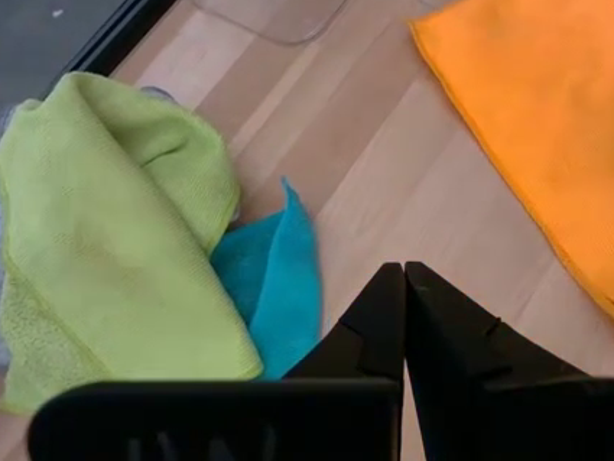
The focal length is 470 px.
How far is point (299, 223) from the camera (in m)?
0.29
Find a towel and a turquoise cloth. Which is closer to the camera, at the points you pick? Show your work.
Towel: at (117, 187), depth ≈ 26.3 cm
Turquoise cloth: at (266, 262), depth ≈ 29.2 cm
Comparison: 26.3 < 29.2
Answer: towel
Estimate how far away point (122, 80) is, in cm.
38.8
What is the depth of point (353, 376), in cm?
5.8
